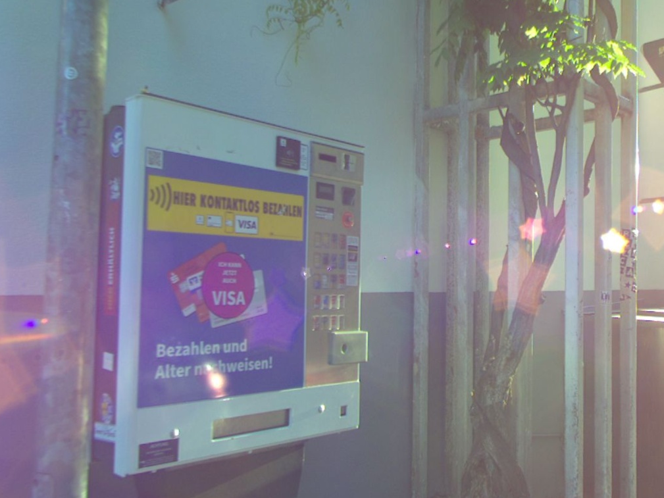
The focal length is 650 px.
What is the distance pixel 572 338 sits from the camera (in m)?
4.44

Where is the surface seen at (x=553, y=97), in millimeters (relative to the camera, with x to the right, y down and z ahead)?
(948, -624, 2775)

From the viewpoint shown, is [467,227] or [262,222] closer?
[262,222]

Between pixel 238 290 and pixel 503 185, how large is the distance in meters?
2.29

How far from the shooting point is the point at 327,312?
2.94 m

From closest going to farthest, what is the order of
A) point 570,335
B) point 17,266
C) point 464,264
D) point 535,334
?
point 17,266
point 464,264
point 535,334
point 570,335

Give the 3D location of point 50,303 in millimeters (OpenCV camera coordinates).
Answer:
(-911, 170, 2147)

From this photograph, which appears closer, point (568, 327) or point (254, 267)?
point (254, 267)

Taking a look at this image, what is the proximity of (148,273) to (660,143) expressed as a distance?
518cm

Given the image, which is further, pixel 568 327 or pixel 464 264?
pixel 568 327

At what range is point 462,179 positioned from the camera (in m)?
3.72

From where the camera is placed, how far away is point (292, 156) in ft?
7.20

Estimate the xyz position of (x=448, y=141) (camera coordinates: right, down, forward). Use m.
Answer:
(0.62, -0.55, 3.44)

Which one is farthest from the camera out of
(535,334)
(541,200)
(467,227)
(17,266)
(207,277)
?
(535,334)

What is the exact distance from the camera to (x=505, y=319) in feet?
12.9

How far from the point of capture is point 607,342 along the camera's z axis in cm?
455

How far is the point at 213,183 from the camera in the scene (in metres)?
2.03

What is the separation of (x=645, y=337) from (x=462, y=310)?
1.43 meters

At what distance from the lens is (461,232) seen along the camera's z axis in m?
3.70

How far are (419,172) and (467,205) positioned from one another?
504mm

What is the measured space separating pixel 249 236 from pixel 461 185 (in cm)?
192

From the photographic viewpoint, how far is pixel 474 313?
3.10 m

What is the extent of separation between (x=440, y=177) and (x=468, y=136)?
1.20 feet
